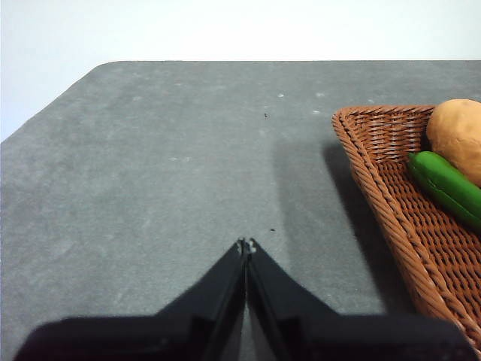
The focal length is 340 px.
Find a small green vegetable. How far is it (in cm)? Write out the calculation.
Pixel: (447, 184)
Edges: (436, 204), (461, 174)
Apparent span = √((461 - 436)² + (204 - 174)²) = 39 px
Physical span ≈ 3.3 cm
Depth = focal length · physical span / apparent span = 340 · 3.3 / 39 = 28.8 cm
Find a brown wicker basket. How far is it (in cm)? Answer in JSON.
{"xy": [383, 195], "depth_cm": 24.0}
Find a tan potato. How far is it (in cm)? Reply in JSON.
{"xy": [460, 135], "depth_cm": 31.3}
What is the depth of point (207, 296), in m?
0.09
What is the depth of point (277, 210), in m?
0.33
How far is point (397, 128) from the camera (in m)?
0.37
